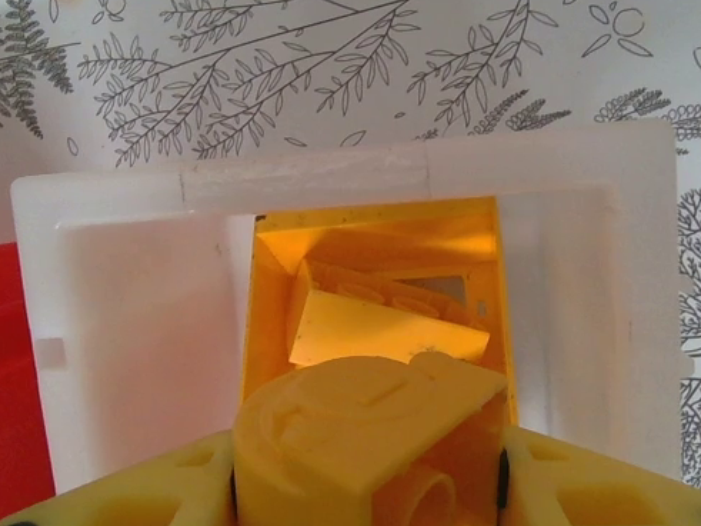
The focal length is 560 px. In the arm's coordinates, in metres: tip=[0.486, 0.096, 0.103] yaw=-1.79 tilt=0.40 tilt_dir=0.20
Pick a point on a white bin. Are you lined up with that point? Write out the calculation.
White bin: at (130, 318)
Going straight down, the gripper lands at: (368, 456)
Error right in the picture ≈ -0.057 m
Error up in the picture ≈ 0.017 m
Picture right, in the arm's axes = (cos(yaw), sin(yaw)) = (cos(-1.79), sin(-1.79)) = (-0.217, -0.976)
Picture up, in the arm's axes = (-sin(yaw), cos(yaw)) = (0.976, -0.217)
Move = error right * picture right + error up * picture up = -0.057 * (-0.217, -0.976) + 0.017 * (0.976, -0.217) = (0.029, 0.052) m
New position = tip + move = (0.486, 0.096) + (0.029, 0.052) = (0.515, 0.148) m
Distance to move = sqrt(0.029^2 + 0.052^2) = 0.060 m
Lined up (within 0.02 m)? 0.060 >= 0.02, so no
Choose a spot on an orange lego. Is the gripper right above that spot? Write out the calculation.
Orange lego: at (346, 433)
Going straight down, the gripper lands at: (368, 456)
Error right in the picture ≈ 0.002 m
Error up in the picture ≈ 0.014 m
Picture right, in the arm's axes = (cos(yaw), sin(yaw)) = (cos(-1.79), sin(-1.79)) = (-0.217, -0.976)
Picture up, in the arm's axes = (-sin(yaw), cos(yaw)) = (0.976, -0.217)
Move = error right * picture right + error up * picture up = 0.002 * (-0.217, -0.976) + 0.014 * (0.976, -0.217) = (0.013, -0.005) m
New position = tip + move = (0.486, 0.096) + (0.013, -0.005) = (0.499, 0.091) m
Distance to move = sqrt(0.013^2 + (-0.005)^2) = 0.014 m
Lined up (within 0.02 m)? 0.014 < 0.02, so yes
